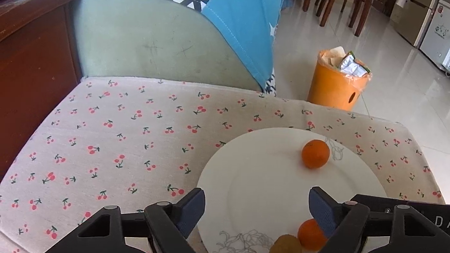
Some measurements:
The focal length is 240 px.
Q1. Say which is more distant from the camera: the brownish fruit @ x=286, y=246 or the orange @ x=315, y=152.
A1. The orange.

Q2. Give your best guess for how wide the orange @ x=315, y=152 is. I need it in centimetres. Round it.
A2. 3cm.

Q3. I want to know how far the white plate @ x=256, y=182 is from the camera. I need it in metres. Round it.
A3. 0.25m.

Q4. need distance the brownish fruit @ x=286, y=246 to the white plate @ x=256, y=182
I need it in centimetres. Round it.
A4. 8cm.

